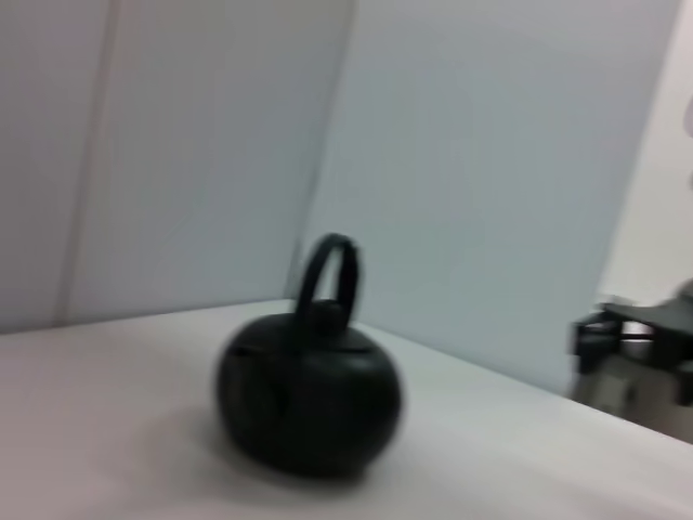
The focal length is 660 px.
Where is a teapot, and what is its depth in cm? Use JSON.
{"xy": [309, 395], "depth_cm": 41.1}
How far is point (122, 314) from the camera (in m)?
0.677
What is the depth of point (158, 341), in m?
0.634
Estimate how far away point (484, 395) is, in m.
0.738
